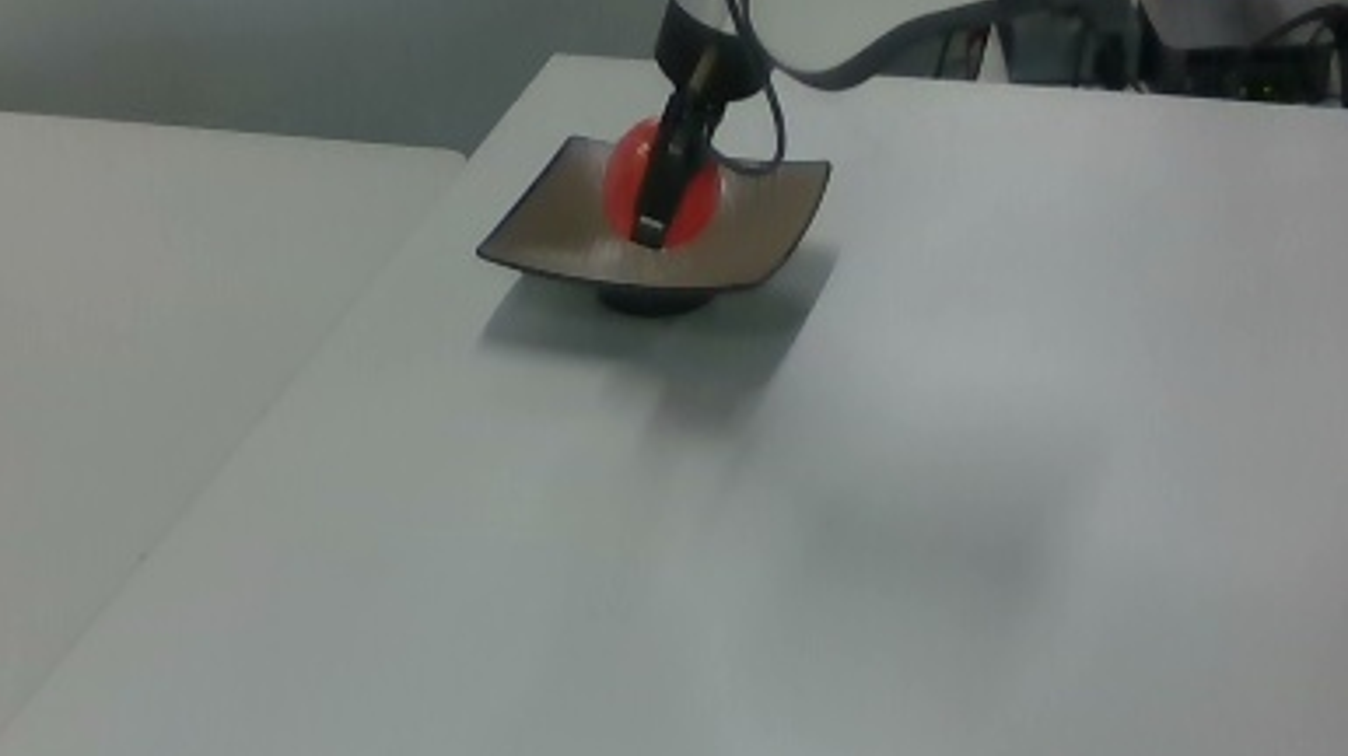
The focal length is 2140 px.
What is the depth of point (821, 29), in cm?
111.7
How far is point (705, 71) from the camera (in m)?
1.301
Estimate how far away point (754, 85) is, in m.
1.315
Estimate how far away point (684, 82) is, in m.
1.314
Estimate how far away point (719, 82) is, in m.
1.305
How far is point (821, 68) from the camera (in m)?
1.137
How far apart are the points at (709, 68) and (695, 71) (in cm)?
1.0
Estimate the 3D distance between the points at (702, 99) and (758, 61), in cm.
4.2
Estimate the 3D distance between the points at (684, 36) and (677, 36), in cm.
0.8
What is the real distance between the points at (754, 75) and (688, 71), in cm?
4.1
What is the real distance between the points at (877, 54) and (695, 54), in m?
0.196
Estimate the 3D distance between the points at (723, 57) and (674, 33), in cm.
3.6
